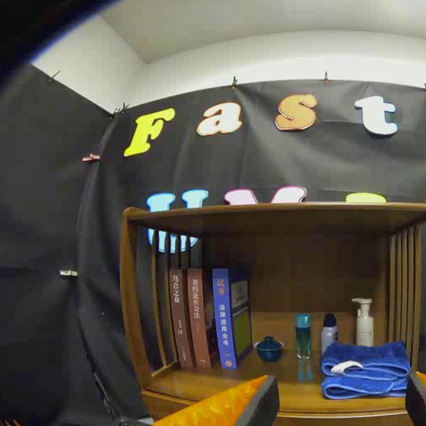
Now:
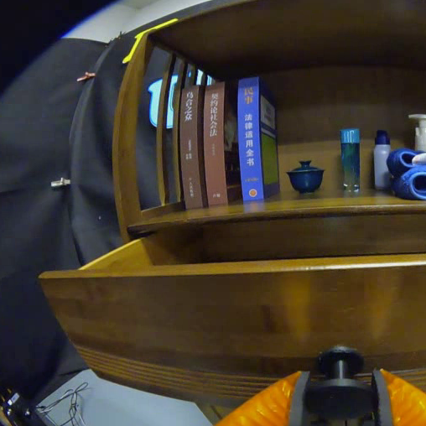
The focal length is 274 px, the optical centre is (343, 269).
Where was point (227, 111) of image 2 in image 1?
[206, 296]
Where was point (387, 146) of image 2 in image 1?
[332, 328]
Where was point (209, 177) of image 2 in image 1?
[196, 348]
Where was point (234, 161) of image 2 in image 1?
[214, 337]
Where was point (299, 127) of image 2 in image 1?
[267, 296]
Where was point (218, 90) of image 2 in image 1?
[197, 277]
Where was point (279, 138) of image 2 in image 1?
[251, 306]
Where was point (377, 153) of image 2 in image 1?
[324, 334]
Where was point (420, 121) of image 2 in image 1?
[361, 305]
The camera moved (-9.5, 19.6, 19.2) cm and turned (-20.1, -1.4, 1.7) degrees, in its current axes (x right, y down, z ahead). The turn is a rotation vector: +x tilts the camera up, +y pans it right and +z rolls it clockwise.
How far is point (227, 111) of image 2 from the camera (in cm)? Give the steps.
Same point in image 1: (206, 296)
Lens distortion: too large to triangulate
Depth by eye ≈ 37.0 cm
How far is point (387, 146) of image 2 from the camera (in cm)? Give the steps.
Same point in image 1: (332, 328)
Lens distortion: too large to triangulate
Depth by eye ≈ 47.6 cm
